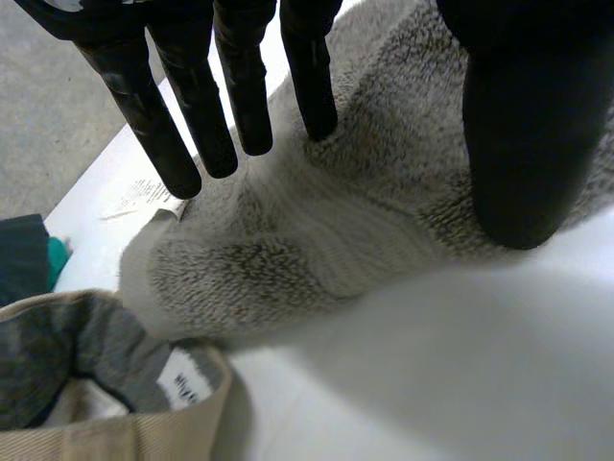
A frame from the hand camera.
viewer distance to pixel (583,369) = 85 millimetres
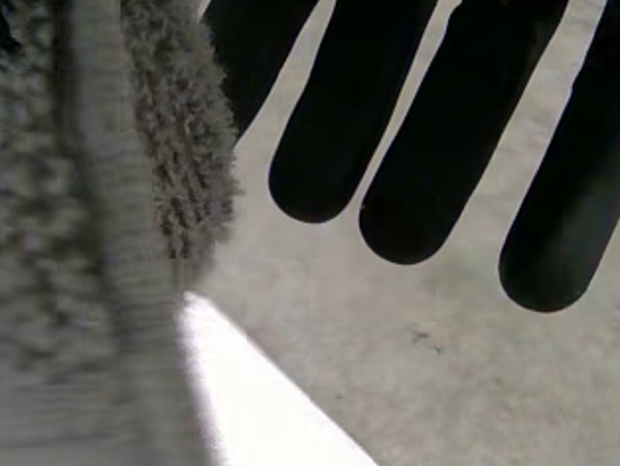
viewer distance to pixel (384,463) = 659 millimetres
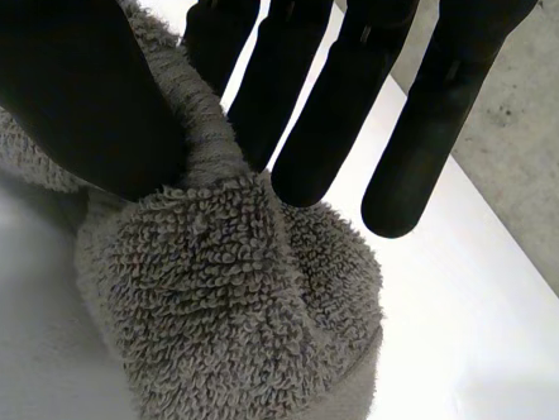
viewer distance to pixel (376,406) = 235 millimetres
